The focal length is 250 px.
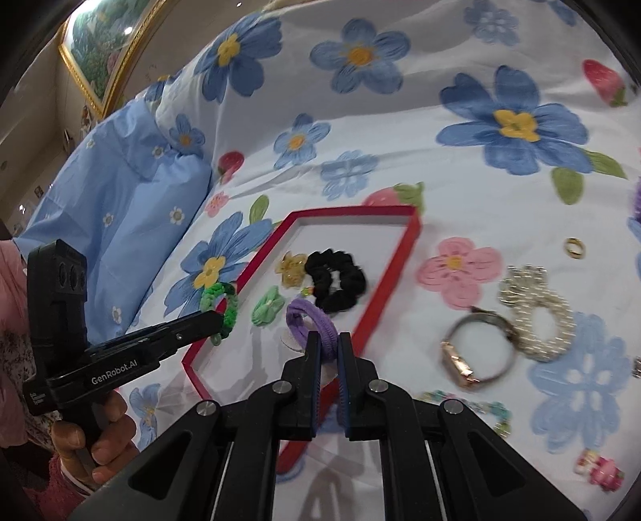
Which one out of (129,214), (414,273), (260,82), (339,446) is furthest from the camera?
(129,214)

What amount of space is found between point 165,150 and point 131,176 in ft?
0.486

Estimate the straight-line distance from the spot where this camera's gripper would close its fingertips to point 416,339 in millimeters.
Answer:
96

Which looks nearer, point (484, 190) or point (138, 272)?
point (484, 190)

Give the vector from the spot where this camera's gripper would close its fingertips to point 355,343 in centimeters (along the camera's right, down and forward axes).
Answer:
(2.3, 1.9, 6.4)

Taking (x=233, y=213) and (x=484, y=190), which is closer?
(x=484, y=190)

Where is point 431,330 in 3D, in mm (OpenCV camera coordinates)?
(87, 46, 187)

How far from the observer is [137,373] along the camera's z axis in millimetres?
99

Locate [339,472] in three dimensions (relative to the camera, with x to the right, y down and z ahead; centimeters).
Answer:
(1.0, 14.7, 14.0)

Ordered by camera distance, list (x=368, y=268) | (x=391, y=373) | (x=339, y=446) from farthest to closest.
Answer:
(x=368, y=268)
(x=391, y=373)
(x=339, y=446)

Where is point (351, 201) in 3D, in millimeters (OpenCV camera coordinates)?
(40, -113, 367)

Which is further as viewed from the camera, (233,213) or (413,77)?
(233,213)

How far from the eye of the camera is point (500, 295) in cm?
16.9

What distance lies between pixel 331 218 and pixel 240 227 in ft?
0.723

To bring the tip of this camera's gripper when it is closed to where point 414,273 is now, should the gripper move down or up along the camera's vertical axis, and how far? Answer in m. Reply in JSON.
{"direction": "up", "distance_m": 0.038}

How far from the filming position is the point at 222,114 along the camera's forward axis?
483mm

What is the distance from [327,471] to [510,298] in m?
0.201

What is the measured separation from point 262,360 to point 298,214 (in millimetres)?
231

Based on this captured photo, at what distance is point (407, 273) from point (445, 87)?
0.354m

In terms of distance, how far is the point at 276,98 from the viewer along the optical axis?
421 mm

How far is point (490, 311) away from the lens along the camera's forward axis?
6.48 inches

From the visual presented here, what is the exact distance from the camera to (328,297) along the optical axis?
0.245 metres

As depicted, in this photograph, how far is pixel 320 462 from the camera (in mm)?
151

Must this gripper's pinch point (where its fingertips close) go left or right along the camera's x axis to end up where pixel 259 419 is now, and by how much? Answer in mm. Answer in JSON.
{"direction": "left", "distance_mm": 21}

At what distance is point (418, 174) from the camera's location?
0.304 m

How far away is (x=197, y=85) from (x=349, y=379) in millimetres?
708

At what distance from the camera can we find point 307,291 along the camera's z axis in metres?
0.287
